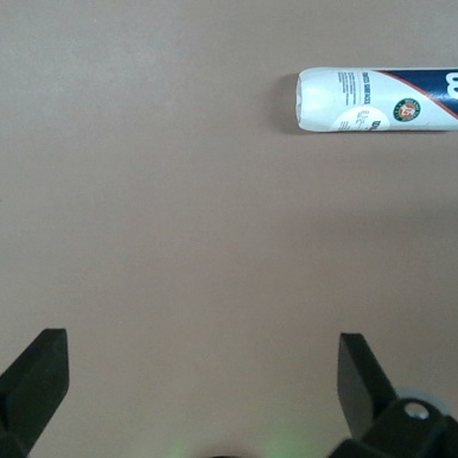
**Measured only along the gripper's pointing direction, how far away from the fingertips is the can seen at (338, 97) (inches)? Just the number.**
14.3

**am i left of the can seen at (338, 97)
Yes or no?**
yes

